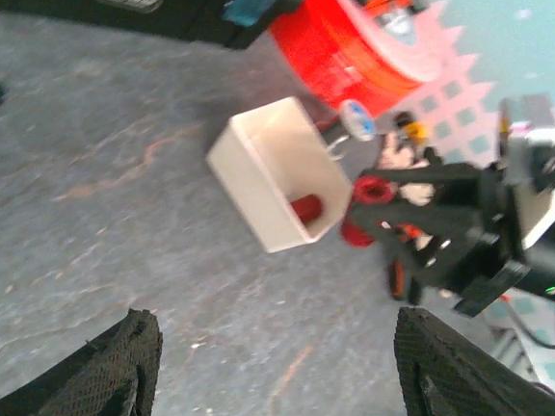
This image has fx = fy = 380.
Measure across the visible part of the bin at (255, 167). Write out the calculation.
Real size ~ 13.2 cm
Edge pixels: (234, 204), (326, 145)
Apparent size = sqrt((326 - 234)**2 + (204 - 145)**2) = 109 px
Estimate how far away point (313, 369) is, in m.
0.396
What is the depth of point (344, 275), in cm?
47.9
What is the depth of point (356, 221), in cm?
26.6
